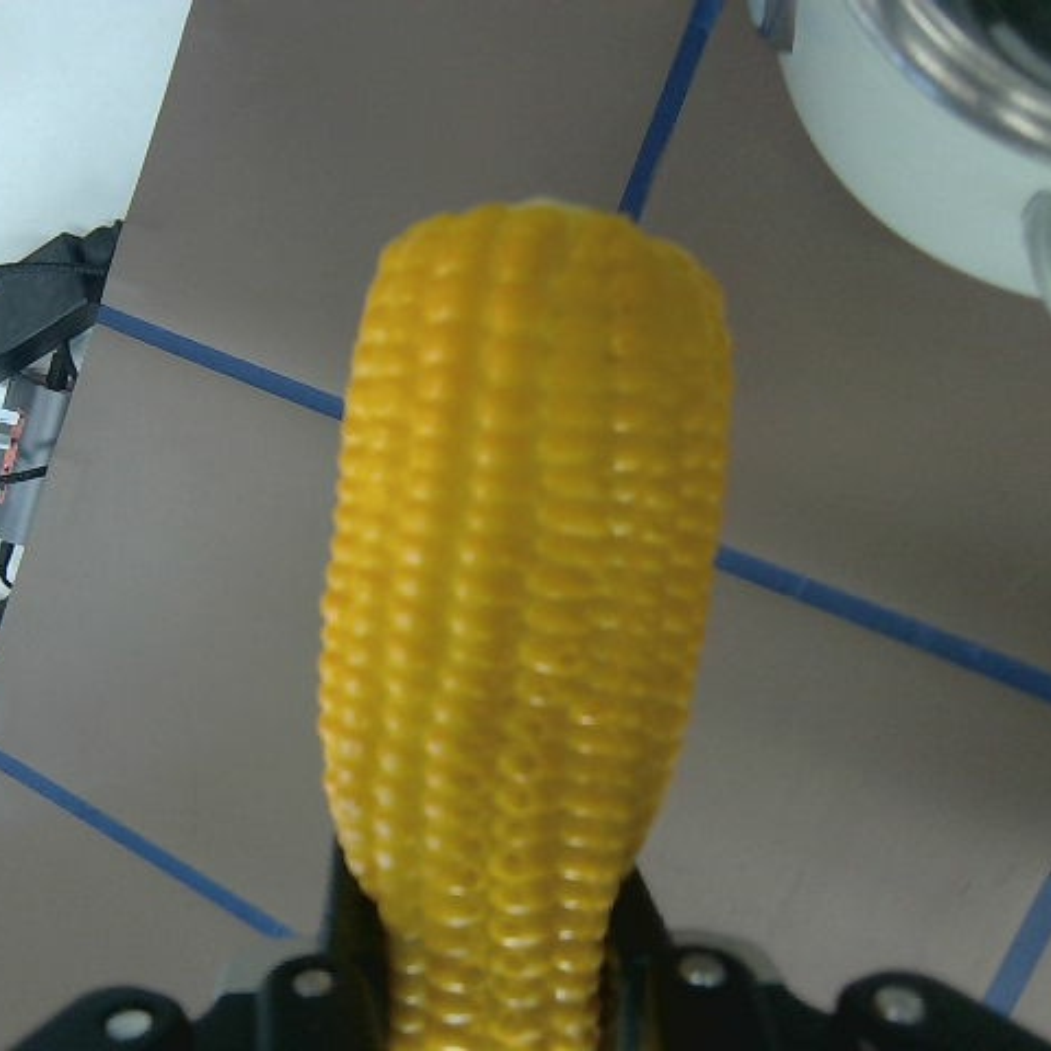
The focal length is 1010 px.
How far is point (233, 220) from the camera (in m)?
0.473
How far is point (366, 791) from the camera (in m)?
0.137
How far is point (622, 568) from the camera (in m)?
0.129
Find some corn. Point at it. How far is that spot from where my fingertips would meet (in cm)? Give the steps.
Where the fingertips would meet: pixel (474, 892), depth ≈ 16.0 cm
Corn: pixel (520, 592), depth ≈ 12.9 cm
Forward = object depth - fingertip depth = 12.9 - 16.0 = -3.1 cm
Right of the fingertips ≈ 0.4 cm
Down from the fingertips ≈ -5.0 cm
Distance = √(forward² + right² + down²) = √((-3.1)² + 0.4² + (-5.0)²) = 5.9 cm
